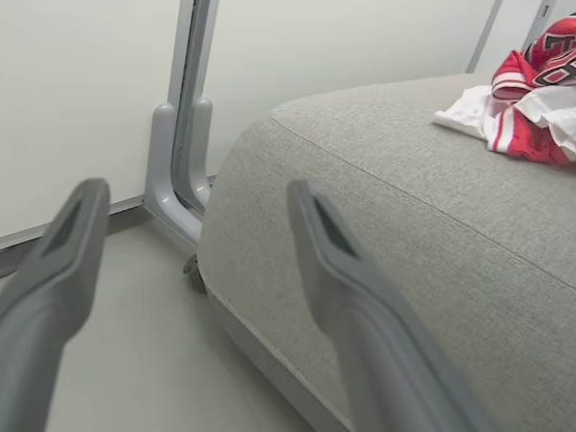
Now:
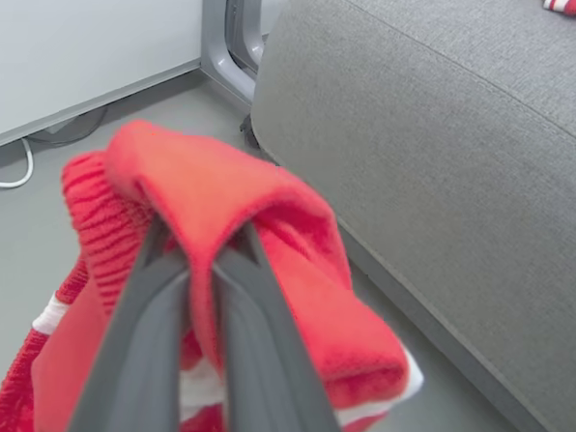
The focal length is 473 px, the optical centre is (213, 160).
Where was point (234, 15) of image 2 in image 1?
[180, 155]
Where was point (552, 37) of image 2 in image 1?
[502, 175]
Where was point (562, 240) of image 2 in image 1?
[555, 390]
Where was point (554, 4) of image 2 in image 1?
[497, 146]
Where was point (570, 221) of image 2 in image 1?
[560, 368]
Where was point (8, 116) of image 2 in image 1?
out of view
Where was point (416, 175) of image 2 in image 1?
hidden
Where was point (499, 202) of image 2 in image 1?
[479, 347]
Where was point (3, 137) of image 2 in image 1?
out of view
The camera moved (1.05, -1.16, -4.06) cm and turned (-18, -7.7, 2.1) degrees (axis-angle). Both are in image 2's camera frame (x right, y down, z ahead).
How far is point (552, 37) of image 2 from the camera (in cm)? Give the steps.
In image 1: (502, 175)
Lens distortion: too large to triangulate
Depth by eye ~ 36.9 cm
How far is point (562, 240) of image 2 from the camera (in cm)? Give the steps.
In image 1: (555, 390)
Lens distortion: too large to triangulate
Depth by eye ~ 32.5 cm
